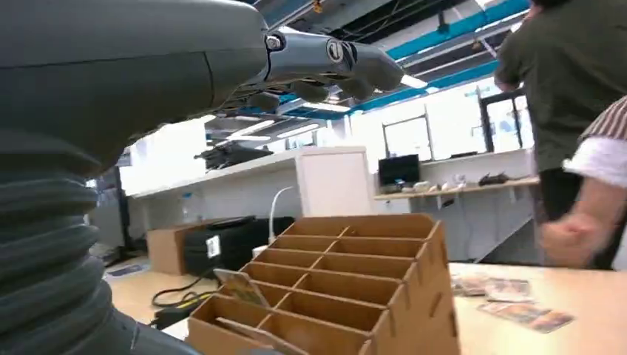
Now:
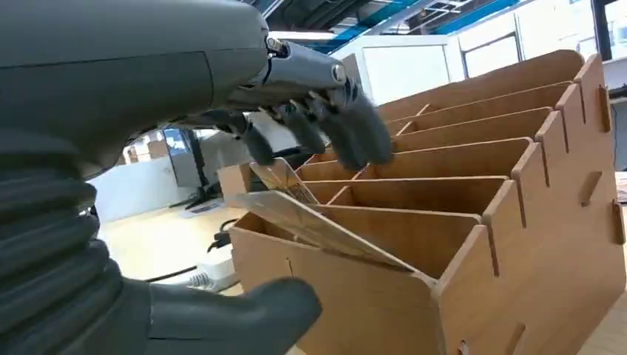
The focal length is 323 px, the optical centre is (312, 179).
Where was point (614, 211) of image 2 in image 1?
[451, 316]
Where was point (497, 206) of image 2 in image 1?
[377, 329]
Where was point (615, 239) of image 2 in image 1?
[452, 334]
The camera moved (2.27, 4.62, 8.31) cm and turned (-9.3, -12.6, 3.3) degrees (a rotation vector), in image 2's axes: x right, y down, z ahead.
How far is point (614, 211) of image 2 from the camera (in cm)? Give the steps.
Same point in image 1: (451, 316)
Lens distortion: small
With the camera's turn undone = (451, 316) rotated by (9.3, 12.6, -3.3) degrees = (542, 260)
Parallax in x = 542 - 614 = -72 px
Pixels from centre = 542 - 312 = 230 px
Depth = (focal length · move right - pixels from centre · move ahead) / parallax = (323 · 2.27 - 230 · 8.31) / (-72) = (733.21 - 1911.3) / (-72) = -1178.09 / (-72) = 16.4 cm
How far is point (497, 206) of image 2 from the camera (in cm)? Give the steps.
Same point in image 1: (377, 329)
Lens distortion: small
With the camera's turn undone = (377, 329) rotated by (9.3, 12.6, -3.3) degrees = (457, 271)
Parallax in y = 271 - 206 = 65 px
Pixels from centre = 271 - 179 = 92 px
Depth = (focal length · move down - pixels from centre · move ahead) / parallax = (323 · 4.62 - 92 · 8.31) / 65 = (1492.26 - 764.52) / 65 = 727.74 / 65 = 11.2 cm
